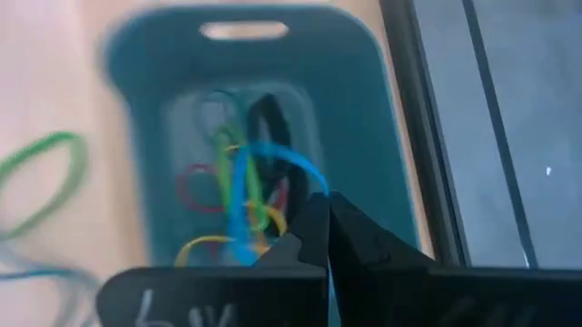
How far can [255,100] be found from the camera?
0.703 feet

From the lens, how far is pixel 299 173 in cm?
21.7

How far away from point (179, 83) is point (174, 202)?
0.078 metres

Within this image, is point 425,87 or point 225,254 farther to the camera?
point 425,87

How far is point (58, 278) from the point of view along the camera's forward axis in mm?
172

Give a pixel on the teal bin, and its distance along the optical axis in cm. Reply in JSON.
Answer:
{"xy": [382, 109], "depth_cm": 17.1}

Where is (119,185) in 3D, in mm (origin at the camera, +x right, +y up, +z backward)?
(-108, -14, -187)

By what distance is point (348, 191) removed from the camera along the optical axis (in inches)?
8.43

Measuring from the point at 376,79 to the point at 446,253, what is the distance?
0.587ft

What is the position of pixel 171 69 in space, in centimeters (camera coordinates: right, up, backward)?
(-7.0, 5.6, -17.5)

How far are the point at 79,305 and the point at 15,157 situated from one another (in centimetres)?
9.5

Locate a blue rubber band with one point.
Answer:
[244, 194]

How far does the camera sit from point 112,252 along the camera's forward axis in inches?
7.16

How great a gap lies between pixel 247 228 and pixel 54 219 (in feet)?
0.381

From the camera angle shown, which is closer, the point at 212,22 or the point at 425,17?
the point at 212,22

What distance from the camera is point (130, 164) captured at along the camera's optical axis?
190 mm

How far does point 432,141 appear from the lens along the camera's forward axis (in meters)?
0.262

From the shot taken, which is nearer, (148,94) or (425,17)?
(148,94)

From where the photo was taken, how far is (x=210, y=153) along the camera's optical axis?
0.665ft
